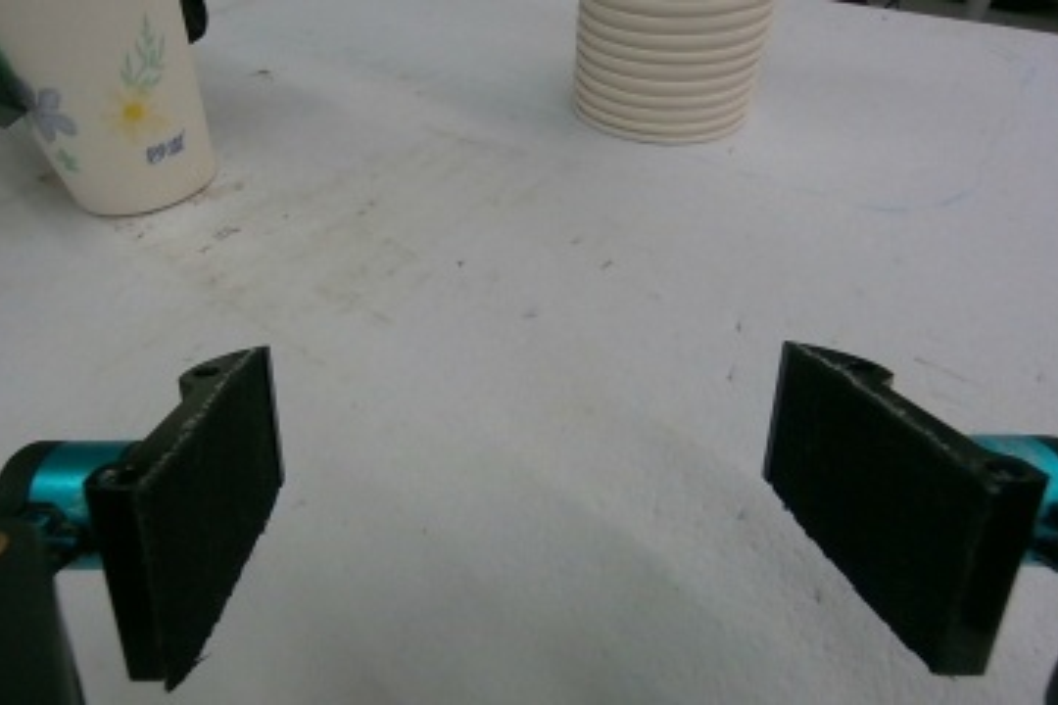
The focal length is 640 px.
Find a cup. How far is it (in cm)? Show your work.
Pixel: (668, 51)
Edges: (577, 71), (756, 71)
Span in pixels = 756 - 577 = 179 px
Real span ≈ 6.6 cm
Depth = focal length * real span / span in pixels = 640 * 6.6 / 179 = 23.6 cm
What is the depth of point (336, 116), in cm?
27.9
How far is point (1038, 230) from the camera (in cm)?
19.3
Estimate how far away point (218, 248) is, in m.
0.213
